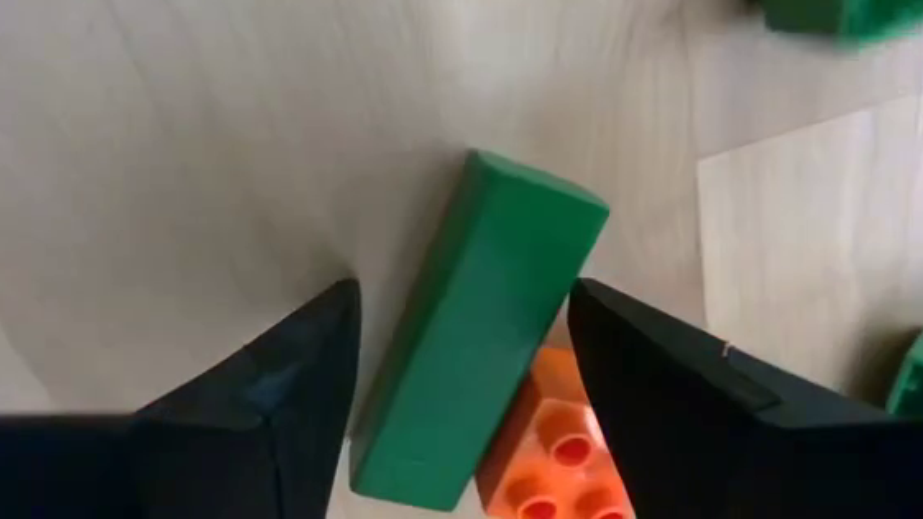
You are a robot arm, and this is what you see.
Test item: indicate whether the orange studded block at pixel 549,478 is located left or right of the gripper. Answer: Looks like right.
